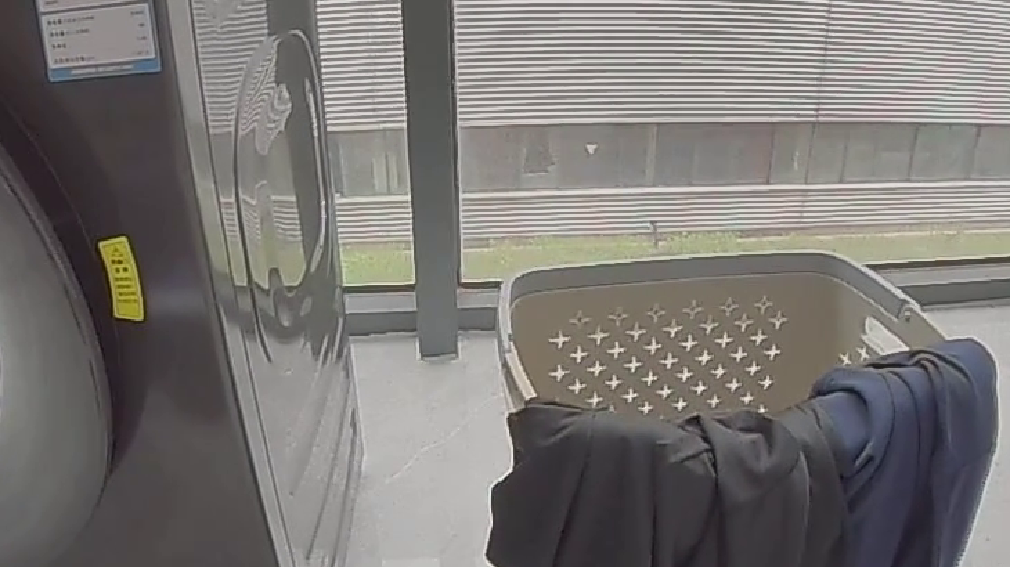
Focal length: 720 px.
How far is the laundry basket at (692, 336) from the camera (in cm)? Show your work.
True size: about 40.9 cm
Edges: (499, 352), (927, 318)
Size in pixels = sqrt((927 - 499)^2 + (352 - 318)^2) = 429 px
Depth = focal length * true size / size in pixels = 720 * 40.9 / 429 = 68.6 cm
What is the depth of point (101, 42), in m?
0.342
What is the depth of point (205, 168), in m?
0.393
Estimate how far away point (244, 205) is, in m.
0.460
